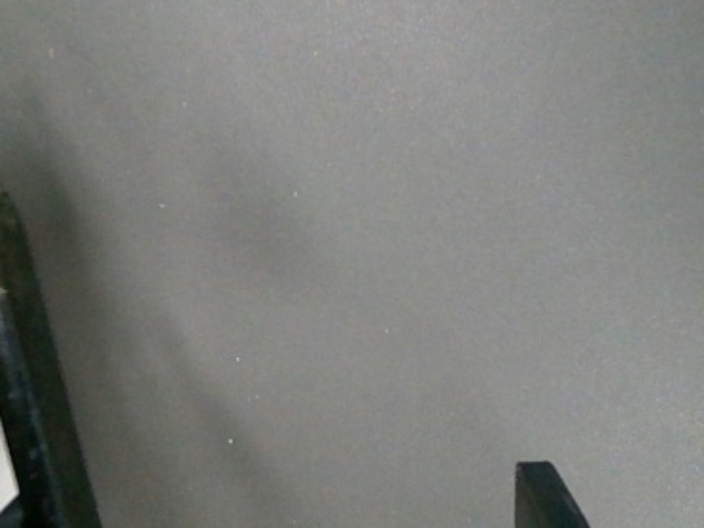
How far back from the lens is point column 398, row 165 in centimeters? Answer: 27.1 cm
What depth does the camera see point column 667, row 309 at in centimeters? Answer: 27.1 cm
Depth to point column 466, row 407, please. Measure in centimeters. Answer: 27.9 cm
